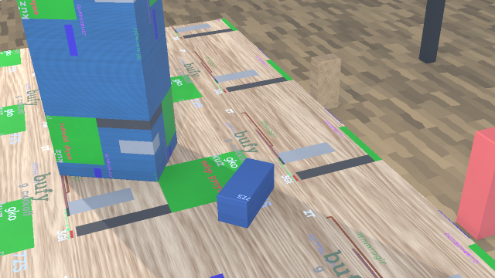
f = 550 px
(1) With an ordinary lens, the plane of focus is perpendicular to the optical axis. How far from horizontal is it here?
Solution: 59°
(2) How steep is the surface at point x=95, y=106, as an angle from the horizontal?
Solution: 90°
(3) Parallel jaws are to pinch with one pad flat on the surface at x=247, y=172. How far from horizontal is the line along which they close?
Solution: 90°
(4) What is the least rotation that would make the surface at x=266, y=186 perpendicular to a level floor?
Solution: 0°
